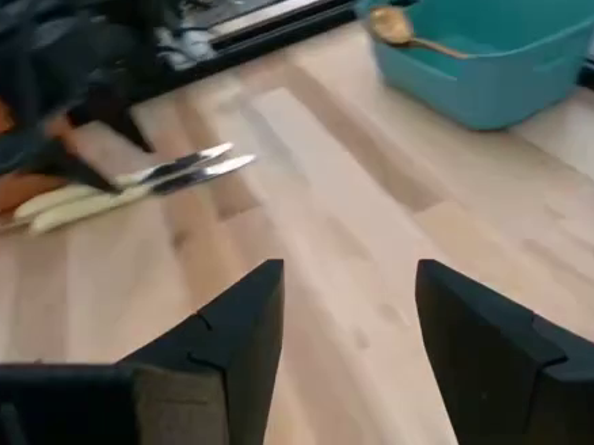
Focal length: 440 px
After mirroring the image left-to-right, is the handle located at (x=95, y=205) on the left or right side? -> right
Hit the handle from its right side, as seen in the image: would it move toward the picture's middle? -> no
